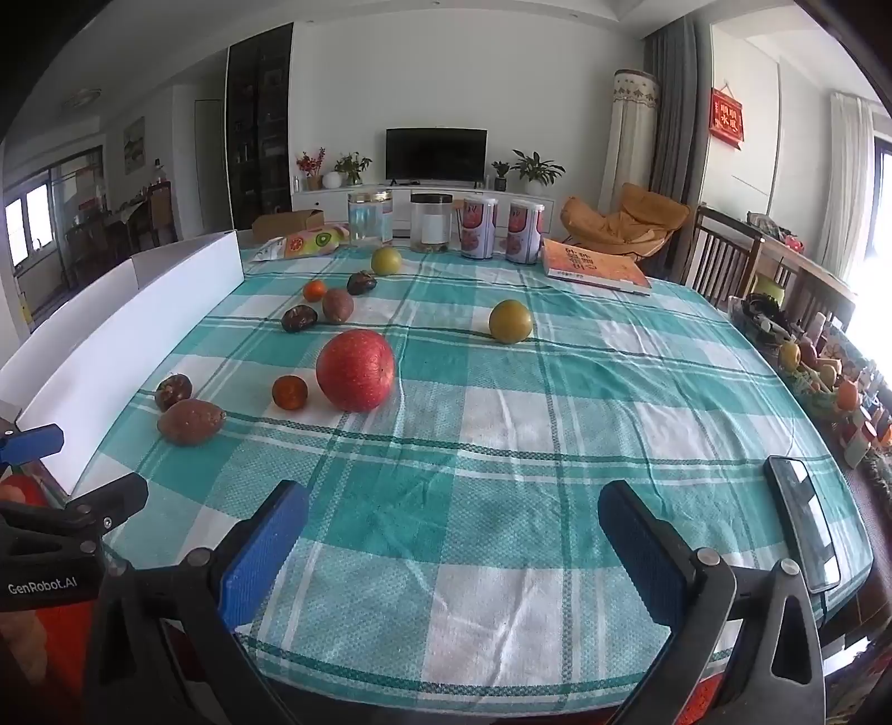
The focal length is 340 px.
Question: To move the orange book at (565, 262) onto the spot where the red apple at (354, 366) is, which way and how far in camera left/right, up/down and forward/back? Give it in centimetres. Count right and up and forward as positive. Answer in JSON.
Answer: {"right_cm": -27.6, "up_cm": -20.5, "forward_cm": -32.3}

Question: Check this for me: is the red apple wider than 20 centimeters? Answer in JSON.
Answer: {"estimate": false}

